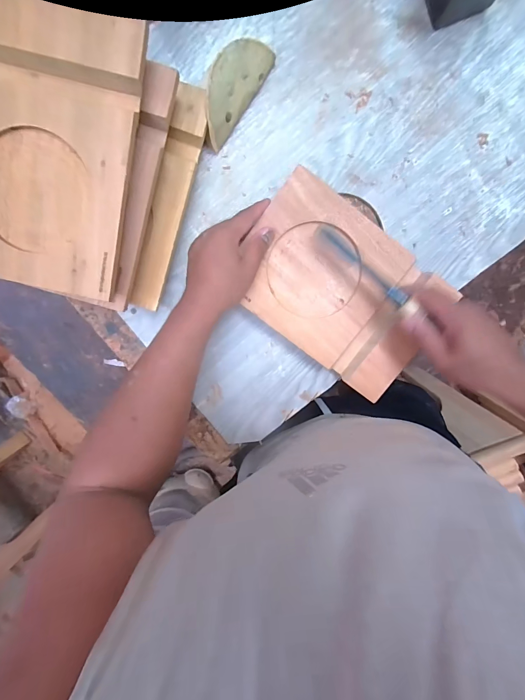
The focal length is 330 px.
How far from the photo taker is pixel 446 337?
0.329 meters

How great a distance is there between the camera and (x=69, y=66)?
0.293 m

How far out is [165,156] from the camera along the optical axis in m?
0.380

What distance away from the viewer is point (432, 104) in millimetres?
399

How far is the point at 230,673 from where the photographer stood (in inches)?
5.37

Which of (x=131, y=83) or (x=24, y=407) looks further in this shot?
(x=24, y=407)

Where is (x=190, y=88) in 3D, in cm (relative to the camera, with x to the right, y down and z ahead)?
(-7.9, -28.8, 36.2)

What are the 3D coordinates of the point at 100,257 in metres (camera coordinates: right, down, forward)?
(-0.163, -0.093, 0.330)

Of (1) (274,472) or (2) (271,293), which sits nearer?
(1) (274,472)

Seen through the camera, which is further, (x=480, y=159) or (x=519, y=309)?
(x=519, y=309)

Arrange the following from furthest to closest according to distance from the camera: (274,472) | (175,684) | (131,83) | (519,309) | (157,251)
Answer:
(519,309), (157,251), (131,83), (274,472), (175,684)

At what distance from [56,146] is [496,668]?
1.534ft

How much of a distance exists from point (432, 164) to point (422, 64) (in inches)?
4.43

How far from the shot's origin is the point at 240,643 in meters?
0.145

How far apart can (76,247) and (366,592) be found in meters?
0.365

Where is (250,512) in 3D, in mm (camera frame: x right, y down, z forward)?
(-8, 105, 211)

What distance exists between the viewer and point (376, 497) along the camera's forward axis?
199mm

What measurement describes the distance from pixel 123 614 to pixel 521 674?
172mm

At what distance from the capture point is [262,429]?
18.25 inches

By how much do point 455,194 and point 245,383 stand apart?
0.364m

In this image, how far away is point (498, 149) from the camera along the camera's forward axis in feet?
1.338

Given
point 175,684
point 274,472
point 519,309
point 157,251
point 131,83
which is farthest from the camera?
point 519,309

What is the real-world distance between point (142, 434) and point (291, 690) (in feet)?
0.785
